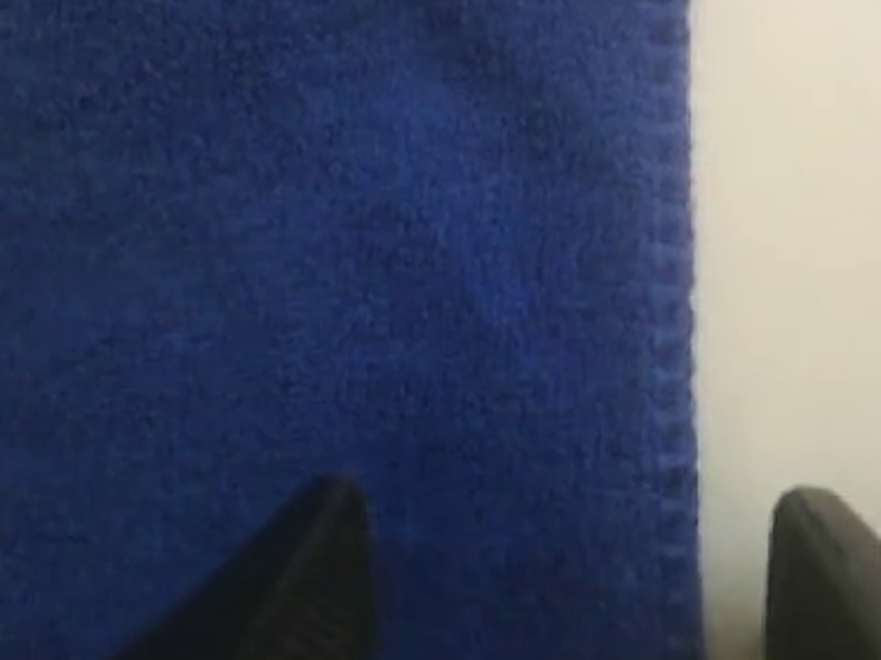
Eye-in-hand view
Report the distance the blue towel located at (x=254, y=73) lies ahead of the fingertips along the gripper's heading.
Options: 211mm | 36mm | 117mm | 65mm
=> 36mm
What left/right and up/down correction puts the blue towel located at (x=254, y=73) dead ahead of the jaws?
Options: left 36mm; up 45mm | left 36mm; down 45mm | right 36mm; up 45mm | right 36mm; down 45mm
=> left 36mm; up 45mm
